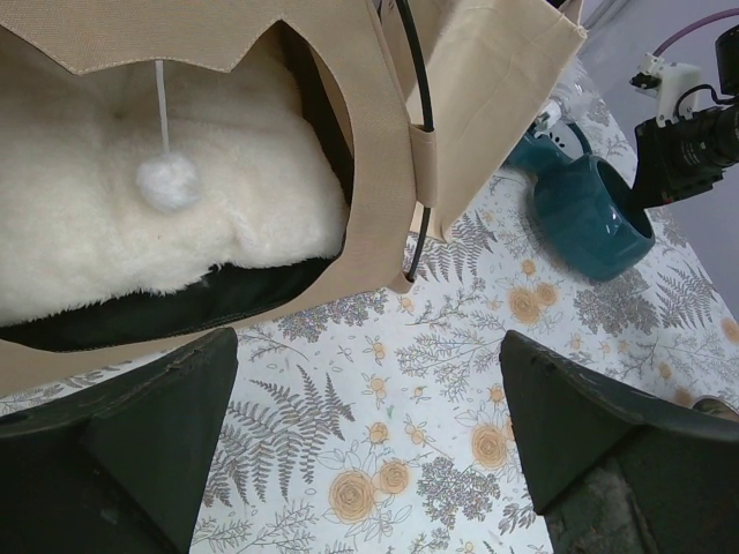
Estimate the dangling pom-pom at pixel x=168, y=179's real width, not how big it looks in the image.
A. 66 mm
B. 37 mm
Answer: B
camera to the dangling pom-pom at pixel x=168, y=179 distance pls
A. 824 mm
B. 169 mm
C. 286 mm
D. 486 mm
Answer: C
